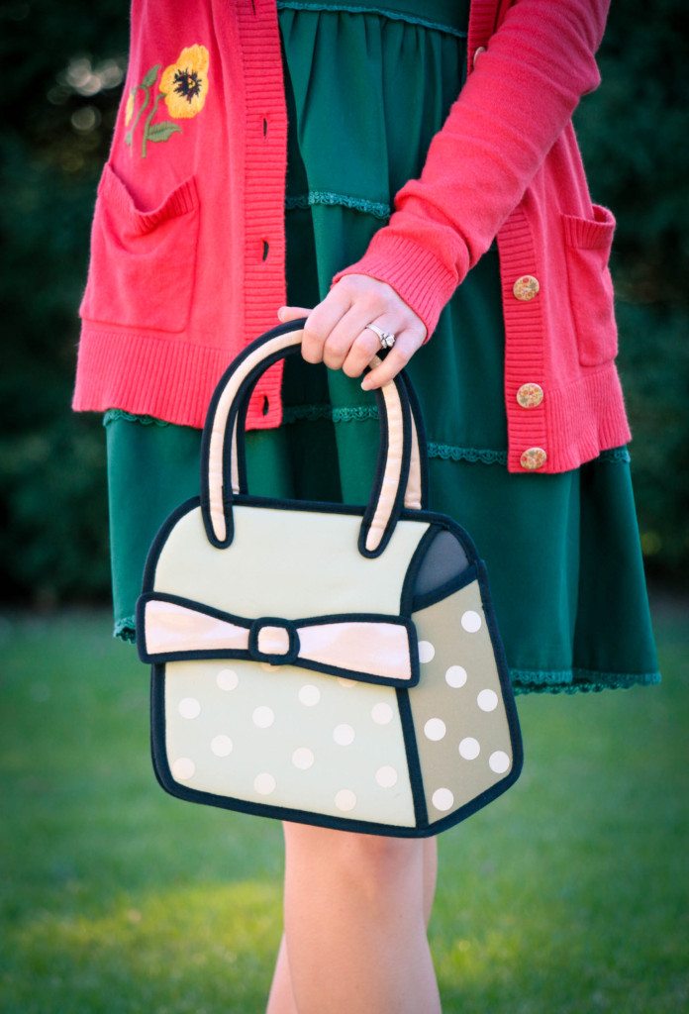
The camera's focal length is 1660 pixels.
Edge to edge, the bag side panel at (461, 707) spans 0.08 m.
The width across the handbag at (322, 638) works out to 0.28 m.
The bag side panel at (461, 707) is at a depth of 1.28 m.
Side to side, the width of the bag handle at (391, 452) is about 0.18 m.
